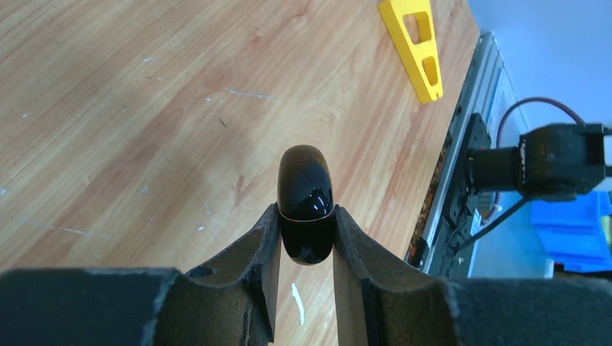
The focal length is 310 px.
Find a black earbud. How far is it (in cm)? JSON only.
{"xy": [304, 202], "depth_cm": 11.9}
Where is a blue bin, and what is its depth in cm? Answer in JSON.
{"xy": [566, 221], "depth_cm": 61.6}
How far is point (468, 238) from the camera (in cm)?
42.6
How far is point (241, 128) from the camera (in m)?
0.217
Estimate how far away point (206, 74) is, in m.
0.202
